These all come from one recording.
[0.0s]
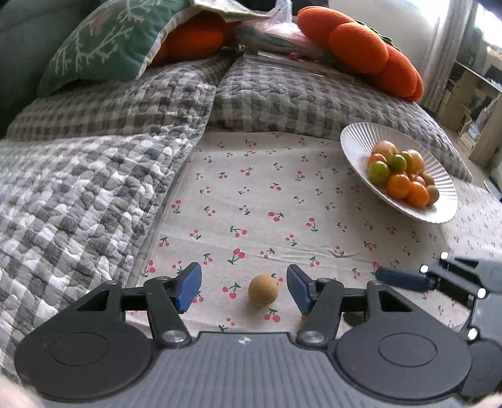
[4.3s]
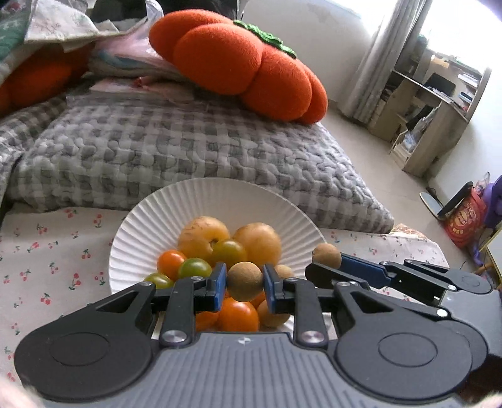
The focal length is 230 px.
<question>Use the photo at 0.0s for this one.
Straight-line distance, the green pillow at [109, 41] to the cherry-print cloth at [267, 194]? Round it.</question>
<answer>37 cm.</answer>
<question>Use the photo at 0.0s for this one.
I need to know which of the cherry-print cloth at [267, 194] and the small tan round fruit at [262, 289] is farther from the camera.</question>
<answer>The cherry-print cloth.</answer>
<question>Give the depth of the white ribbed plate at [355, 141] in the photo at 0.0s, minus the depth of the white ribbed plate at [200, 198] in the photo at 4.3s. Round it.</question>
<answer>6 cm.</answer>
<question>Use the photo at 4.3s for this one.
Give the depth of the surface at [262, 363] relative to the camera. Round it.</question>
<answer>5 cm.</answer>
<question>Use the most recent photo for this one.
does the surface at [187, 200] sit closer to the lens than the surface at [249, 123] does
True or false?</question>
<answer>True.</answer>
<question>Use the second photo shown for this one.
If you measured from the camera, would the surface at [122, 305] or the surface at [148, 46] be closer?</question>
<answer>The surface at [122, 305].</answer>
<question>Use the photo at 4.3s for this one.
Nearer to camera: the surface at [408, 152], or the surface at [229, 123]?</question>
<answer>The surface at [229, 123].</answer>
